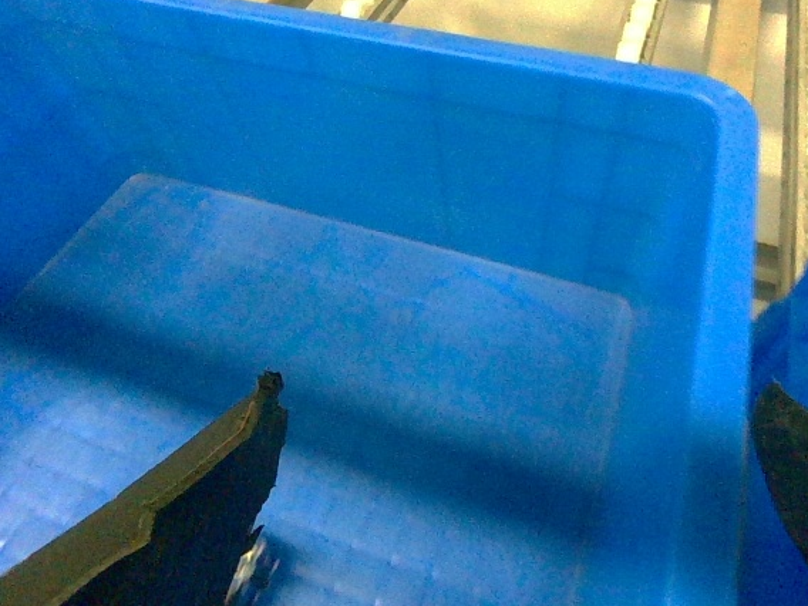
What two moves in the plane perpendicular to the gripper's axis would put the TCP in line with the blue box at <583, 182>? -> 0.047m right; 0.032m down
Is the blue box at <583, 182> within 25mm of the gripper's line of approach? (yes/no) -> no
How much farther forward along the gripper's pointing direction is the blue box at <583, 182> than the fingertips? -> ~0.198m
